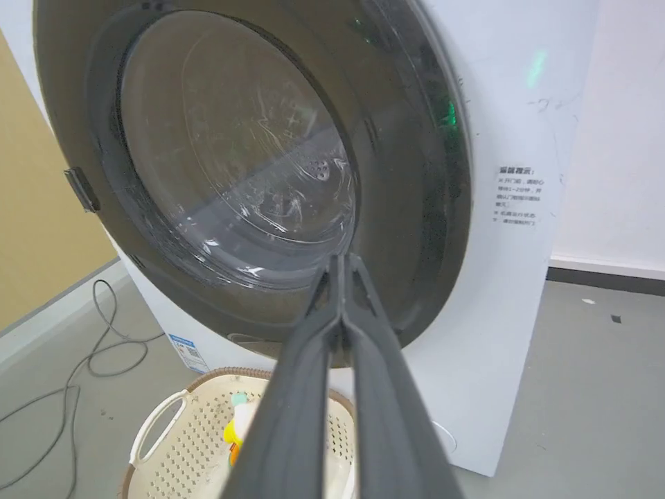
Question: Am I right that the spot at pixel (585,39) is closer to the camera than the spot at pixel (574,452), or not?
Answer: Yes

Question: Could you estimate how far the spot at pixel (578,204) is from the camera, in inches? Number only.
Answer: 27.5

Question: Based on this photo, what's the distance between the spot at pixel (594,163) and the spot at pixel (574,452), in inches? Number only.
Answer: 20.6

